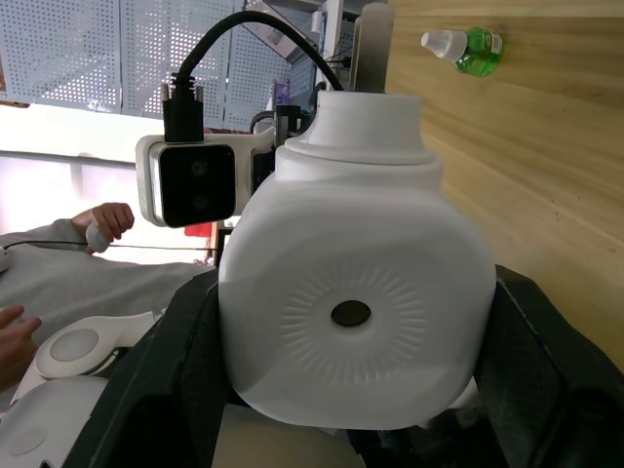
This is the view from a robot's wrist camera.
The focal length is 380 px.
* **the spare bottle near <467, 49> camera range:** 14.4 inches
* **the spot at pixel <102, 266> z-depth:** 31.8 inches
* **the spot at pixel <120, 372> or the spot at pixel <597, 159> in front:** the spot at pixel <120, 372>
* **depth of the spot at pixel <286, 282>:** 2.9 inches
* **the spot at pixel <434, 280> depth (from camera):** 2.9 inches
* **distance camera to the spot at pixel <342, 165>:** 2.9 inches
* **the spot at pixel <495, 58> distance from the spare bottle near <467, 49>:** 1.2 inches
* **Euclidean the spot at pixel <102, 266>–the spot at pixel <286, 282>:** 33.9 inches
